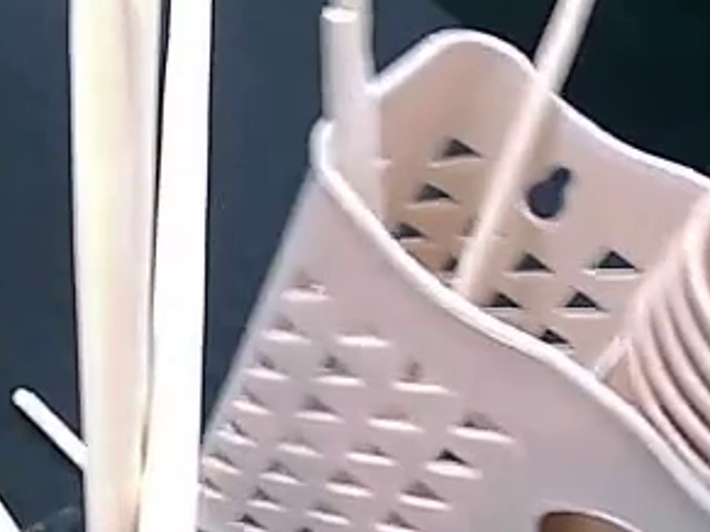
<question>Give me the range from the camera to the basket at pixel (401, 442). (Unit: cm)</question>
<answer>It's 26.2 cm away.</answer>
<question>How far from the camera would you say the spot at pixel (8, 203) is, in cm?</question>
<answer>The camera is 40.7 cm from the spot at pixel (8, 203).</answer>
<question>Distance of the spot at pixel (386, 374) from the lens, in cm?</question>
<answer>Its depth is about 25.1 cm.</answer>
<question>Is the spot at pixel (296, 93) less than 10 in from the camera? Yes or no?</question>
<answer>no</answer>
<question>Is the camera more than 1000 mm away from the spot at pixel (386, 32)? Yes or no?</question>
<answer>no</answer>
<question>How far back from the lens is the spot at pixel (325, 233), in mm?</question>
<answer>Approximately 239 mm.</answer>
